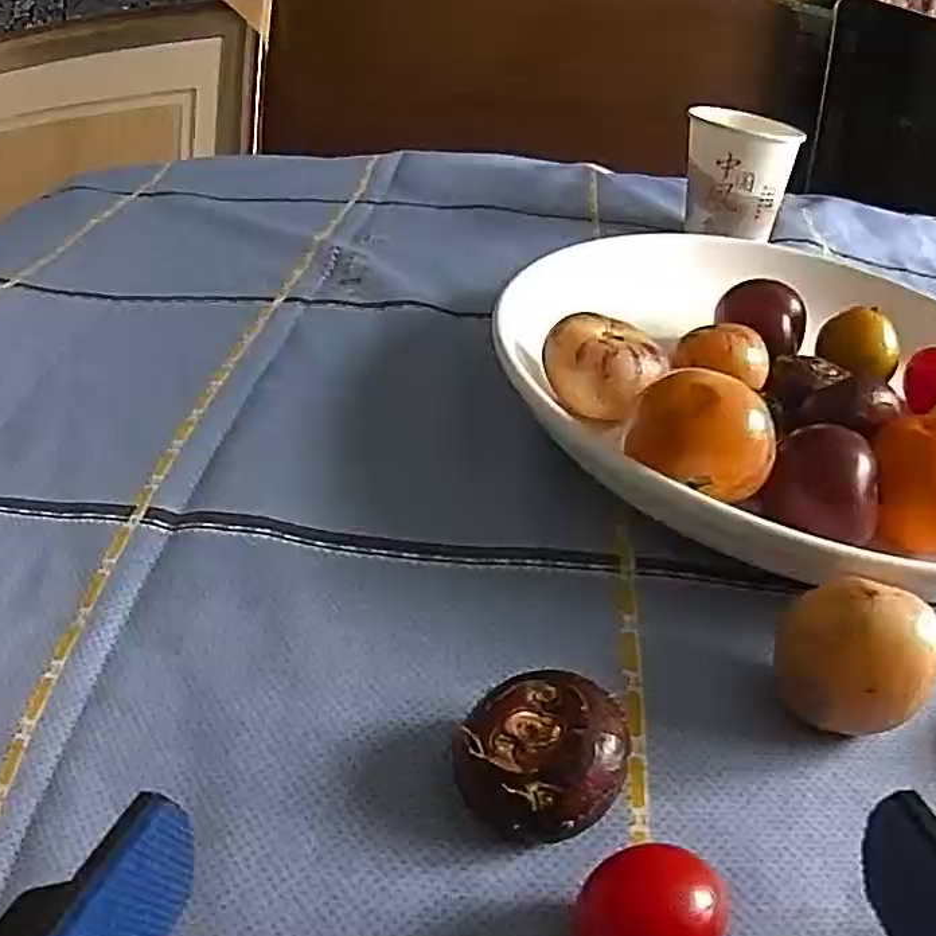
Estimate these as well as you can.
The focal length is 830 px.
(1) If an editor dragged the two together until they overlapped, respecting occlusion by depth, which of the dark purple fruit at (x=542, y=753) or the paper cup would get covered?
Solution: The paper cup
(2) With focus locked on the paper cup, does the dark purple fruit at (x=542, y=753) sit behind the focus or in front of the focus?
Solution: In front of the focus
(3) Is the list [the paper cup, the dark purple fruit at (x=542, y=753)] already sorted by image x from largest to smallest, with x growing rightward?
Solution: Yes
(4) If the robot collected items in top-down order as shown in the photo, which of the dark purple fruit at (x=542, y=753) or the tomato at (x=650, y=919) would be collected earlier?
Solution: The dark purple fruit
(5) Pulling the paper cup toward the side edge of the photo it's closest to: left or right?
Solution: Right
